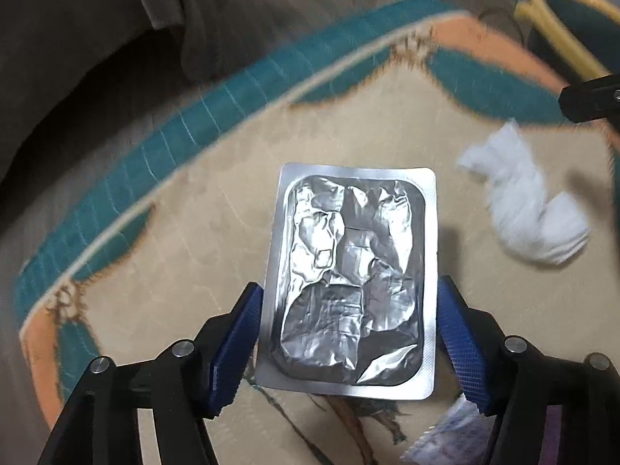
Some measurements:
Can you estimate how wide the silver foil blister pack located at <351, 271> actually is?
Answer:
Looks like 7 centimeters.
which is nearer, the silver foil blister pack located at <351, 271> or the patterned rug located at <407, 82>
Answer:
Should be the silver foil blister pack.
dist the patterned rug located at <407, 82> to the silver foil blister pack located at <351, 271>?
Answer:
That's roughly 14 centimeters.
